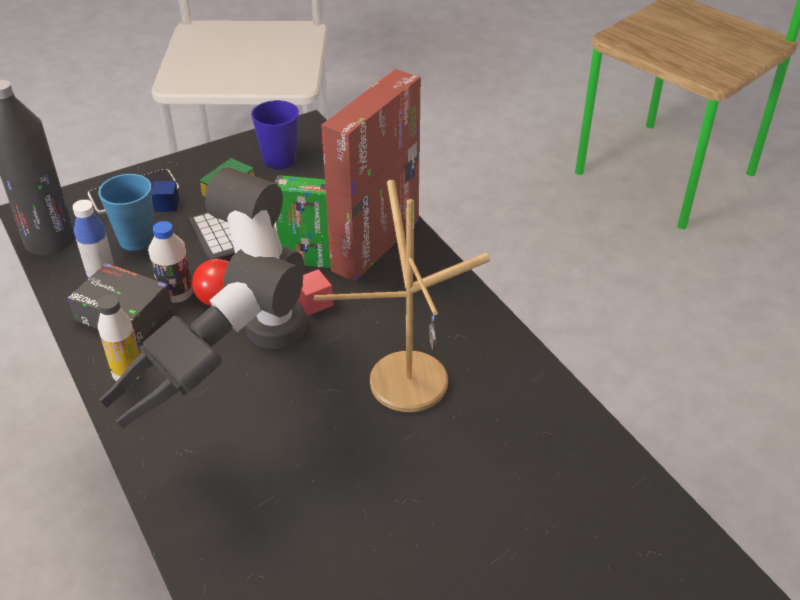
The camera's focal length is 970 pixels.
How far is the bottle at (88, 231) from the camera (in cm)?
164.5
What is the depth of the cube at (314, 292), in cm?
158.3
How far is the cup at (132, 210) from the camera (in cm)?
163.1
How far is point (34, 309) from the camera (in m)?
2.59
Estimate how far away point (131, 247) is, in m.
1.69
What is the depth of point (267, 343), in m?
1.51
